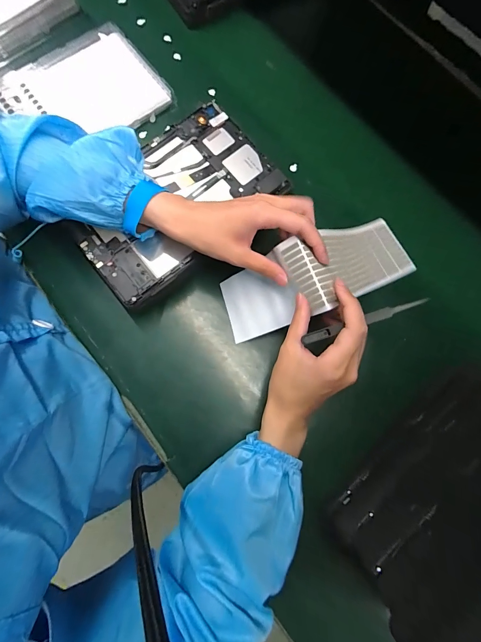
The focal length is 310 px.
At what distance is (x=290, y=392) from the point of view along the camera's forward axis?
307mm

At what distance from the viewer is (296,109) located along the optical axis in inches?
18.56

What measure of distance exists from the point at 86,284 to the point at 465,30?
26.67 inches

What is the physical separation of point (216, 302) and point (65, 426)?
217 mm

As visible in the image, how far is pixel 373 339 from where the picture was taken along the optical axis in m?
0.412

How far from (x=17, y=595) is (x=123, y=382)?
21.8 cm

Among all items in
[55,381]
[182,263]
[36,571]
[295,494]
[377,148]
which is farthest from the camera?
[377,148]

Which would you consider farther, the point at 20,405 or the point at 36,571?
the point at 20,405

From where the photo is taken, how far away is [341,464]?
1.172ft

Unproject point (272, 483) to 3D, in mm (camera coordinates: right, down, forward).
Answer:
(30, 152, 289)

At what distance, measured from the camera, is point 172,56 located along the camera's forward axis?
47.9cm

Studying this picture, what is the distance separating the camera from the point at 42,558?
18.8 centimetres

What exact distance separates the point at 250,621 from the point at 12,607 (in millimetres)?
204

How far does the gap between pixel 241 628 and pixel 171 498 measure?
0.787m

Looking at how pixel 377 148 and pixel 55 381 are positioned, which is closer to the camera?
pixel 55 381

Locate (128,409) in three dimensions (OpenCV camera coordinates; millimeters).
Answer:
(-130, 104, 362)

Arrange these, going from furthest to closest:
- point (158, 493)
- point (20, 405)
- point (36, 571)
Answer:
1. point (158, 493)
2. point (20, 405)
3. point (36, 571)

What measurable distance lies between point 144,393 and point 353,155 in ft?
1.434

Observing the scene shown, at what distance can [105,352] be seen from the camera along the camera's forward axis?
1.244 feet

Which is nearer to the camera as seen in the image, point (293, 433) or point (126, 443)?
point (293, 433)

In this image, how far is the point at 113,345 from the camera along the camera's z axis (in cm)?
38.3

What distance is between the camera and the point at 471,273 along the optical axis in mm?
393

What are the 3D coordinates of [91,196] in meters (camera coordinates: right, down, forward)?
(-0.145, -0.121, 0.301)
